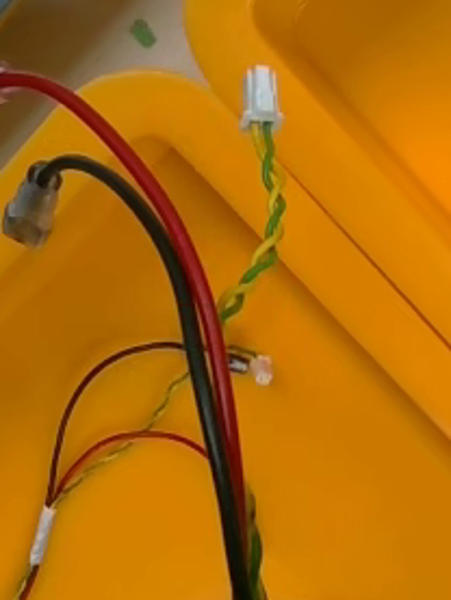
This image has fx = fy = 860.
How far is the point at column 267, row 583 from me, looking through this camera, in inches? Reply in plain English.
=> 11.6 inches, roughly.
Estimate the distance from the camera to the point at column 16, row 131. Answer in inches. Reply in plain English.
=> Close to 10.6 inches.
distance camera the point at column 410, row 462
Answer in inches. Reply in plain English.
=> Maybe 10.9 inches.
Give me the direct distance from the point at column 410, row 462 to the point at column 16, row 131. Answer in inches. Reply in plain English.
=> Around 6.4 inches.
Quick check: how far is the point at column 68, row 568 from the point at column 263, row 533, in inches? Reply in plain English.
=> Straight line: 2.8 inches.
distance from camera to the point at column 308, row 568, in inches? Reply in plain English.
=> 11.5 inches from the camera.
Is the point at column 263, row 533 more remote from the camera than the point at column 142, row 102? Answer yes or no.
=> yes
